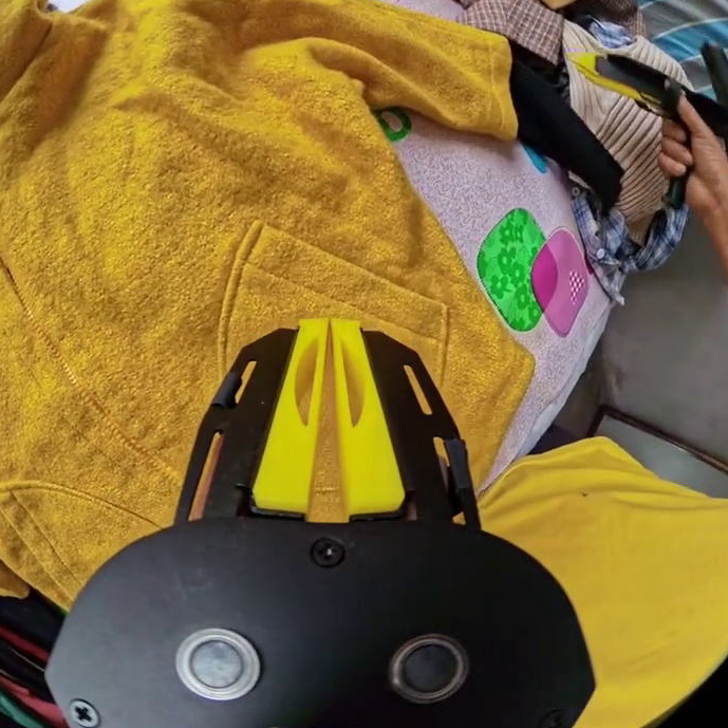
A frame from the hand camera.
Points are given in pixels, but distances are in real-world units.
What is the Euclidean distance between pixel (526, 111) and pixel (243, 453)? 454 millimeters
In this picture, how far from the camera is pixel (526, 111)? 260 millimeters
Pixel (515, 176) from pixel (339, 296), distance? 292 millimeters
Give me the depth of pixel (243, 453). 71 millimeters
